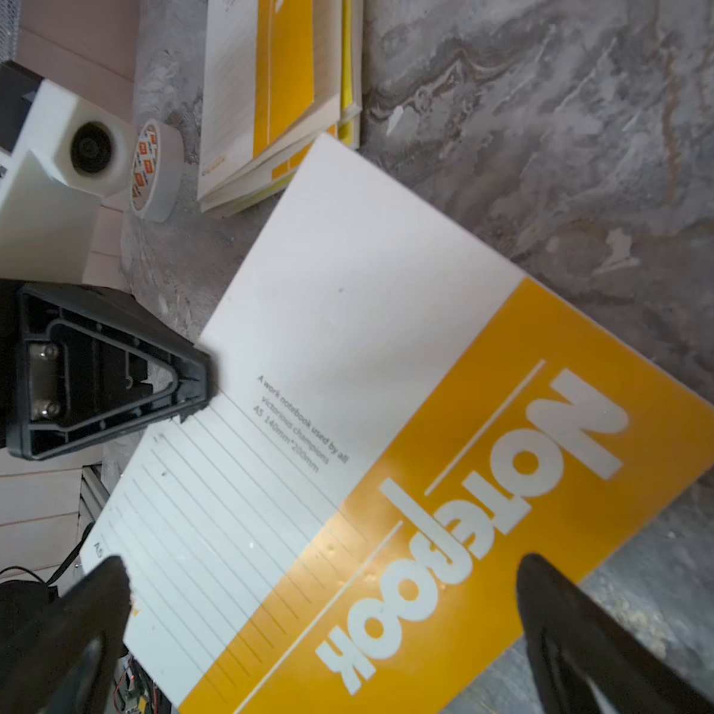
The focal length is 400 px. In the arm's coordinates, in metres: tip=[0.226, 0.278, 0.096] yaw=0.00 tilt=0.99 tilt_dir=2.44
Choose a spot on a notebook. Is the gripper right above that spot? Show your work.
Notebook: at (395, 370)
Spot straight below the gripper: (433, 541)
Error right in the image ~ -0.006 m
Error up in the image ~ 0.048 m
Image right, in the arm's axes = (cos(yaw), sin(yaw)) = (cos(0.00), sin(0.00)) = (1.000, 0.000)
Image up, in the arm's axes = (-sin(yaw), cos(yaw)) = (0.000, 1.000)
Move = error right * image right + error up * image up = -0.006 * (1.000, 0.000) + 0.048 * (0.000, 1.000) = (-0.006, 0.048) m
Goal = tip + move = (0.226, 0.278) + (-0.006, 0.048) = (0.220, 0.326) m
Length of the move = sqrt((-0.006)**2 + 0.048**2) = 0.048 m
Lined up (within 0.02 m)? 0.048 >= 0.02, so no
